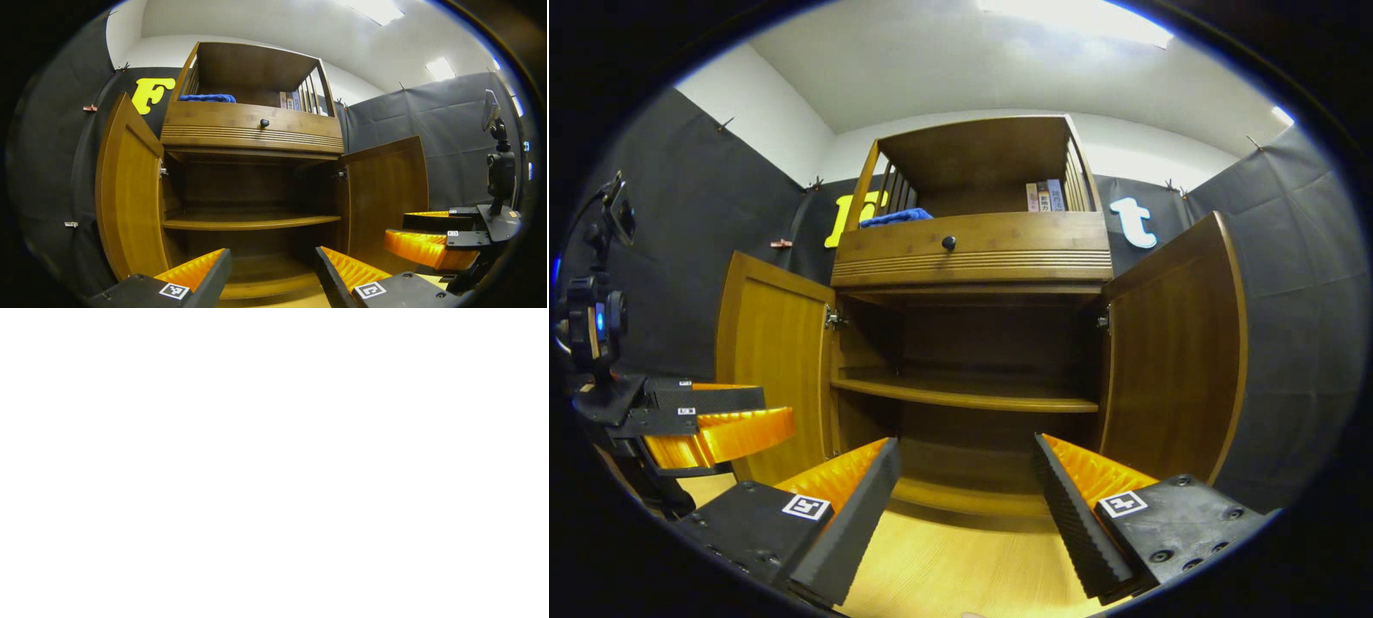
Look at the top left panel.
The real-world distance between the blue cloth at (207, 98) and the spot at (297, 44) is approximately 184.7 cm.
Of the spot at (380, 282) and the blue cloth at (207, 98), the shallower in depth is the spot at (380, 282).
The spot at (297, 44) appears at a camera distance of 170.5 cm.
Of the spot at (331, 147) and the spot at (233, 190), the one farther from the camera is the spot at (233, 190).
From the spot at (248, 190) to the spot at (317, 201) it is 30.3 cm.
